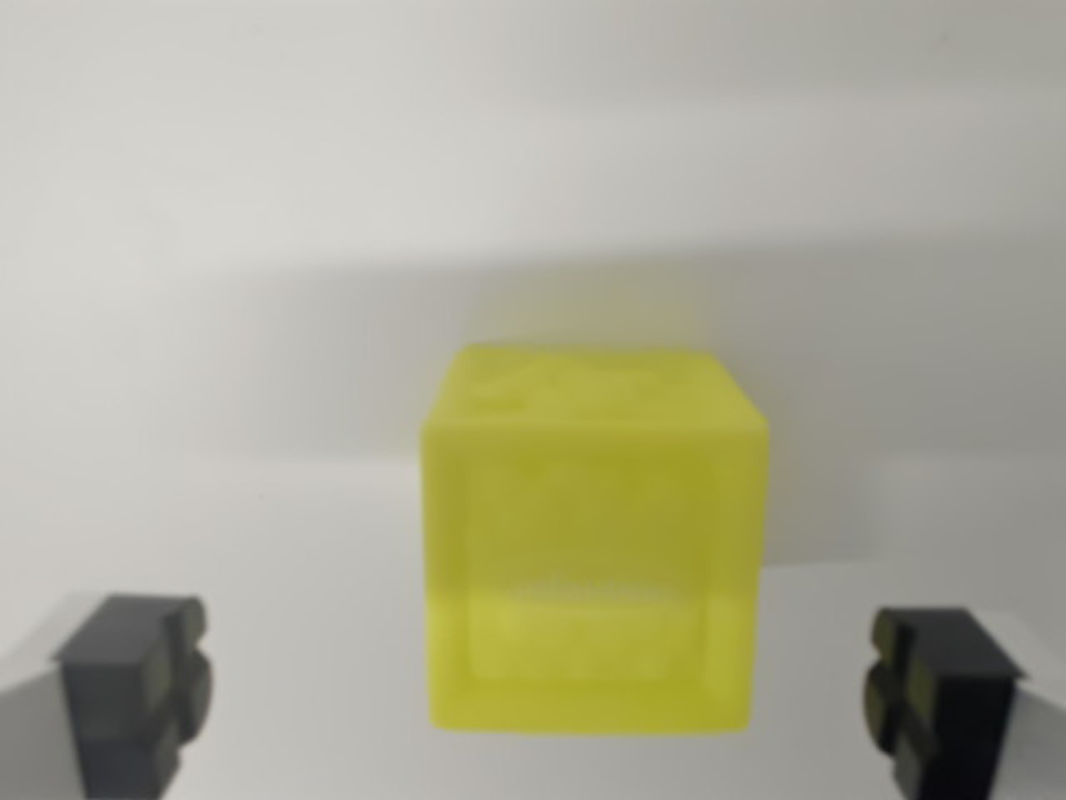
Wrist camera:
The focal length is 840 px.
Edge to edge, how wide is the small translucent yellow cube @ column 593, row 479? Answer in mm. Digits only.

53

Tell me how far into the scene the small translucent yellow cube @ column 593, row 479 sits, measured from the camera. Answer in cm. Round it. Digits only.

13

